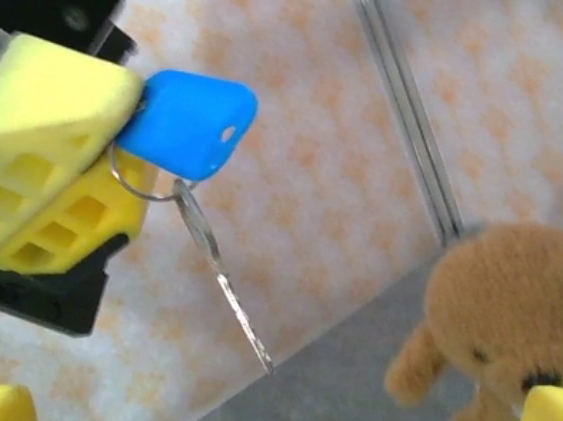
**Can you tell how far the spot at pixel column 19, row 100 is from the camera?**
approx. 12.9 cm

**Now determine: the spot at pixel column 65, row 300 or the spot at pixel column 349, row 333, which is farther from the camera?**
the spot at pixel column 349, row 333

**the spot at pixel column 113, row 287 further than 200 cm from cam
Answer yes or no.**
no

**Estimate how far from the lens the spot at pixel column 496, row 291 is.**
approx. 34.6 cm

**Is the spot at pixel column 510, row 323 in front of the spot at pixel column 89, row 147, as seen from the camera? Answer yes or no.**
no

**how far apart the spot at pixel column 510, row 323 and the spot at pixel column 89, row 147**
approx. 29.0 cm

